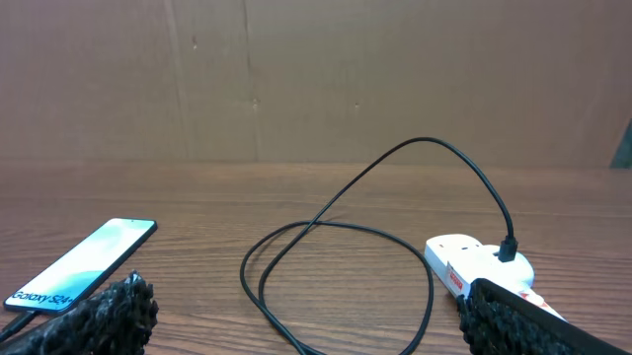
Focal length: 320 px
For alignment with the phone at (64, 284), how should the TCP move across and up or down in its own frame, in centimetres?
left by 26.8 centimetres, down by 17.6 centimetres
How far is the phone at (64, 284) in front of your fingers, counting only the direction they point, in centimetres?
~18.7 centimetres
